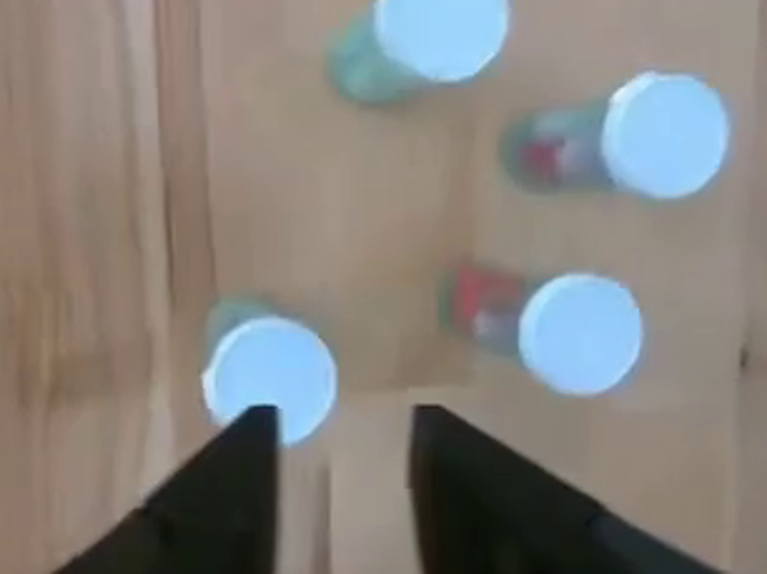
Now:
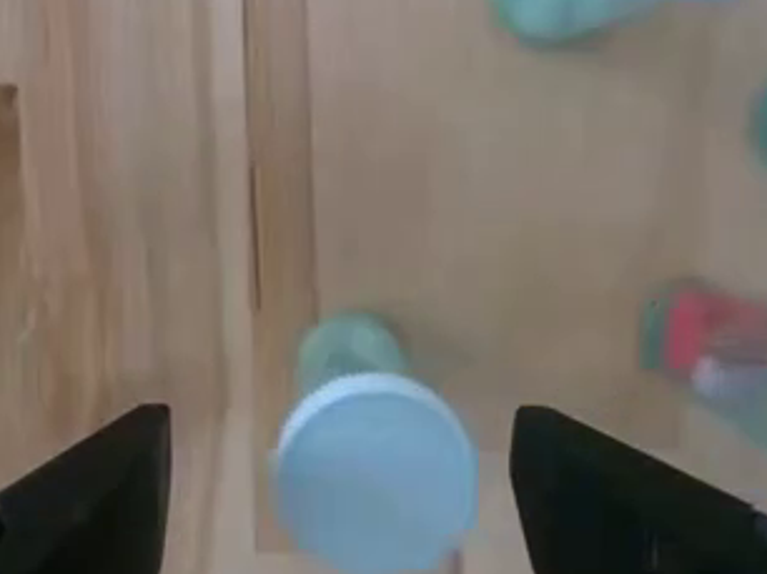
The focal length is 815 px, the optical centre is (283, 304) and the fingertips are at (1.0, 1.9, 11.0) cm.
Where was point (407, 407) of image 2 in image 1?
[290, 332]
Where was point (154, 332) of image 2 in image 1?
[96, 317]
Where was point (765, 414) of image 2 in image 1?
[510, 339]
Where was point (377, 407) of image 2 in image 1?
[270, 335]
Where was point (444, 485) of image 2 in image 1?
[314, 386]
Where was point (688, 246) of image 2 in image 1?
[464, 236]
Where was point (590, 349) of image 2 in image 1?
[406, 312]
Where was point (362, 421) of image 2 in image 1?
[261, 346]
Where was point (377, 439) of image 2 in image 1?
[271, 358]
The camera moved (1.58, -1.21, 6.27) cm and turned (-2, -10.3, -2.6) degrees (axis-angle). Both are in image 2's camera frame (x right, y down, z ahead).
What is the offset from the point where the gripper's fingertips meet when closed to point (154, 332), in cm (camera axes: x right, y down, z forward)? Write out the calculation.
Same point in image 1: (96, 317)
Lens distortion: small
Corrected for the turn = (96, 317) rotated by (2, 10.3, 2.6) degrees = (246, 283)
Parallax in x = 246 - 154 = 92 px
Pixels from centre = 246 - 283 = -37 px
Depth = (focal length * move right - pixels from centre * move ahead) / parallax = (815 * 1.58 - (-37) * 6.27) / 92 = (1287.7 - (-231.99)) / 92 = 1519.69 / 92 = 16.5 cm
Right of the camera = (x - centre x) * depth / focal length = (154 - 283) * 16.5 / 815 = -2.6 cm
Down from the camera = (y - centre y) * depth / focal length = (332 - 304) * 16.5 / 815 = 0.6 cm
From the fingertips = (right, down, depth) - fingertips = (-2.6, 0.6, 16.5) - (1.0, 1.9, 11.0) = (-3.6, -1.3, 5.5) cm
Would the fingertips close on that exact spot? no
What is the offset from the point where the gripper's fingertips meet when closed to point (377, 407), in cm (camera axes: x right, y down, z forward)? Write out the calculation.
Same point in image 1: (270, 335)
Lens distortion: small
Corrected for the turn = (270, 335) rotated by (2, 10.3, 2.6) degrees = (417, 309)
Parallax in y = 309 - 407 = -98 px
Pixels from centre = 309 - 304 = 5 px
Depth = (focal length * move down - pixels from centre * move ahead) / parallax = (815 * (-1.21) - 5 * 6.27) / (-98) = (-986.15 - 31.35) / (-98) = -1017.5 / (-98) = 10.4 cm
Right of the camera = (x - centre x) * depth / focal length = (377 - 283) * 10.4 / 815 = 1.2 cm
Down from the camera = (y - centre y) * depth / focal length = (407 - 304) * 10.4 / 815 = 1.3 cm
From the fingertips = (right, down, depth) - fingertips = (1.2, 1.3, 10.4) - (1.0, 1.9, 11.0) = (0.2, -0.6, -0.6) cm
Would the fingertips close on that exact spot? yes
